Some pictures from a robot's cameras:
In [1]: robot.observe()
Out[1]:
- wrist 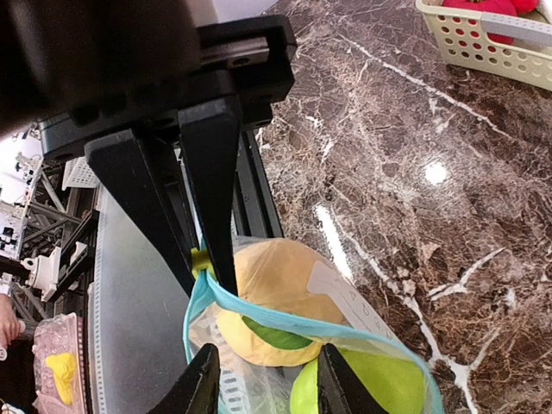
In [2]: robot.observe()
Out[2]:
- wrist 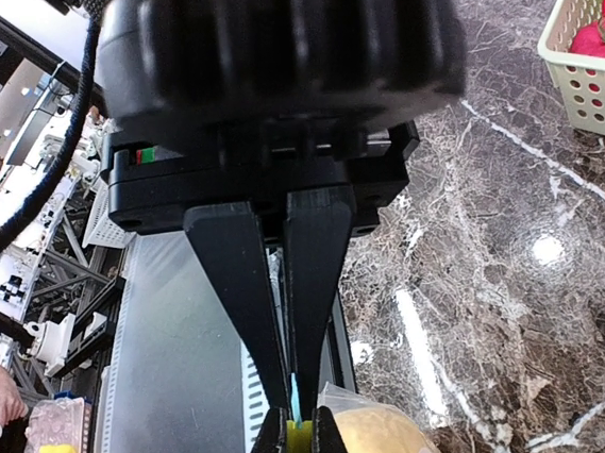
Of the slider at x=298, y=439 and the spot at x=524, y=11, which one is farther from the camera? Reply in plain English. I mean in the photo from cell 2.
Of the spot at x=524, y=11 and the slider at x=298, y=439, the more remote from the camera is the spot at x=524, y=11.

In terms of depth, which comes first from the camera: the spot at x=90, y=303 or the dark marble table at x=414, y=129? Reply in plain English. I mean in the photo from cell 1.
Of the two, the spot at x=90, y=303 and the dark marble table at x=414, y=129, the one nearest the camera is the dark marble table at x=414, y=129.

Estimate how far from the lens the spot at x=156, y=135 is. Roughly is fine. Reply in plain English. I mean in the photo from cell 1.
The spot at x=156, y=135 sits 10 cm from the camera.

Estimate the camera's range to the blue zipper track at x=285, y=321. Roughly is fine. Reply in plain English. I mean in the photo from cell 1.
Relative to the camera, the blue zipper track at x=285, y=321 sits at a depth of 10 cm.

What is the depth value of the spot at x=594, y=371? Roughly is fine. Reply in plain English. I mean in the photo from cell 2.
The distance between the lens and the spot at x=594, y=371 is 15 cm.

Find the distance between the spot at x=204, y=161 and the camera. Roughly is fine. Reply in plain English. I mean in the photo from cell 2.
The estimated depth of the spot at x=204, y=161 from the camera is 10 cm.

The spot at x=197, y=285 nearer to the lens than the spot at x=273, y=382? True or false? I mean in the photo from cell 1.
true

